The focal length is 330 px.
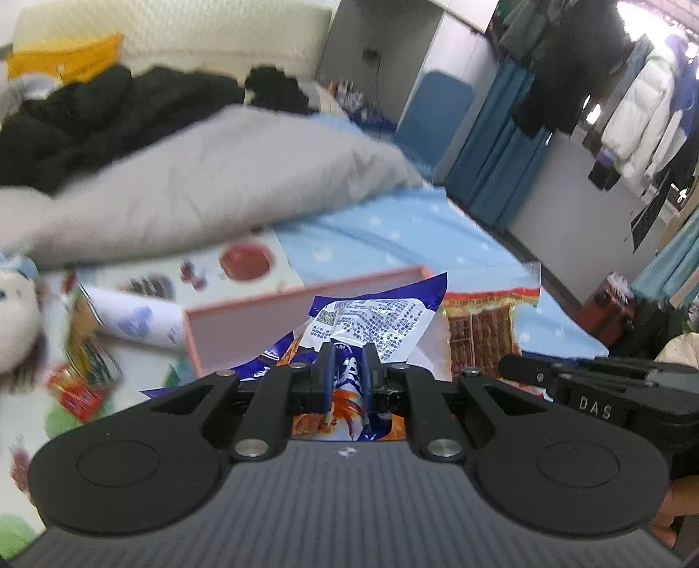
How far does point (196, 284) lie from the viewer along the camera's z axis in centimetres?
46.1

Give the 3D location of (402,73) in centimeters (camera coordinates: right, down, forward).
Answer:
(31.9, -120.2, 167.3)

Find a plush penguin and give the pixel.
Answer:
(13,323)

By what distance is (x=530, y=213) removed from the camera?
82.15 inches

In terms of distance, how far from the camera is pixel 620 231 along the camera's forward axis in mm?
1530

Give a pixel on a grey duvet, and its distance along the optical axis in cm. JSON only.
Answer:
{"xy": [210, 188], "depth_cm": 52.0}

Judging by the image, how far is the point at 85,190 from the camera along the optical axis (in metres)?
0.415

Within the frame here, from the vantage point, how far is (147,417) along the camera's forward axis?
0.061 metres

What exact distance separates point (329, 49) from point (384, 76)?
1.269ft

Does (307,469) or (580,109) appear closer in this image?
(307,469)

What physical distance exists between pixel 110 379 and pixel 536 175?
2427 mm

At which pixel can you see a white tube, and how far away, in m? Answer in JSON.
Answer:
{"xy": [131, 319], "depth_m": 0.330}

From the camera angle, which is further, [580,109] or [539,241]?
[539,241]

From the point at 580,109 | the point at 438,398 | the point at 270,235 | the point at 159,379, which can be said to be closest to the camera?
the point at 438,398

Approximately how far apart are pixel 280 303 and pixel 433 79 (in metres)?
1.709

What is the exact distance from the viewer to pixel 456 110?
1.491 m

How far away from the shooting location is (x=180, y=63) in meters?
1.238

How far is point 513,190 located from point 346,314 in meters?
2.290

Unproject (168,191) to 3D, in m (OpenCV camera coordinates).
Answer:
(-0.309, -0.143, 0.487)

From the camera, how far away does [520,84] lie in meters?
1.723
